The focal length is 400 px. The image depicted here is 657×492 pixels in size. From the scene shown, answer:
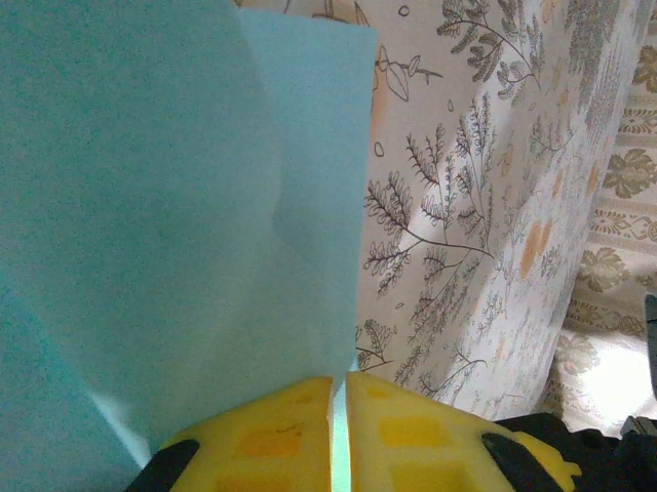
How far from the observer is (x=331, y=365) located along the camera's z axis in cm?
9.4

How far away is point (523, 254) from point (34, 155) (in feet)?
0.820

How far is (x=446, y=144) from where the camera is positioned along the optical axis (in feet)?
0.391

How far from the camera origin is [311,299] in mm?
81

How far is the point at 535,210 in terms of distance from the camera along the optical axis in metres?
0.238

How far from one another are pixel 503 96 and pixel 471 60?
0.036 meters

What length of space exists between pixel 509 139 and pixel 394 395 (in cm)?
13.1

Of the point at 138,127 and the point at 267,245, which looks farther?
the point at 267,245

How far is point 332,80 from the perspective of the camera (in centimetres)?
7.1

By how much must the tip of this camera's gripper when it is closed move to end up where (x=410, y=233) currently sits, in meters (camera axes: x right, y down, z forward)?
(0.021, -0.038, 0.022)

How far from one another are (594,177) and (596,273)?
0.746 ft

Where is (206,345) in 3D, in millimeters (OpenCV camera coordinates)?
(-20, 16, 64)

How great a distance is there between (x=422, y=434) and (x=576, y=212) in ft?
1.271

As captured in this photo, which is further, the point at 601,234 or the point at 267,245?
the point at 601,234

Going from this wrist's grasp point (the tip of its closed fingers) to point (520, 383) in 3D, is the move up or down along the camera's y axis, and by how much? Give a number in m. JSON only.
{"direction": "down", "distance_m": 0.096}

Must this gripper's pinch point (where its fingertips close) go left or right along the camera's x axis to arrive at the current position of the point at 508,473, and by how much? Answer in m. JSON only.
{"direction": "right", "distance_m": 0.022}

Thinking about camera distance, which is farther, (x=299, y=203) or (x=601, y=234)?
(x=601, y=234)

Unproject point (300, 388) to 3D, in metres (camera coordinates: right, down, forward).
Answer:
(-0.007, 0.029, 0.082)

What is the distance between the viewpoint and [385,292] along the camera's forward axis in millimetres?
113

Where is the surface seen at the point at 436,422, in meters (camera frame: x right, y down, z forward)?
(0.018, 0.030, 0.068)

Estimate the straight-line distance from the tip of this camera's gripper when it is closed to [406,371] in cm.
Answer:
5.3

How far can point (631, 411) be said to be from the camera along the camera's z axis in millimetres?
586

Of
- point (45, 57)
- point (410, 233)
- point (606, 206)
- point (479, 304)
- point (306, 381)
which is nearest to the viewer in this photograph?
point (45, 57)

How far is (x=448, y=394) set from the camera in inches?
7.47

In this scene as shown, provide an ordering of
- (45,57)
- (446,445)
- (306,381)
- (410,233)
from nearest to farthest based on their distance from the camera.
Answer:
1. (45,57)
2. (446,445)
3. (306,381)
4. (410,233)

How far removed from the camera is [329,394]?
0.079 metres

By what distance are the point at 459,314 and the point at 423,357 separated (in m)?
0.032
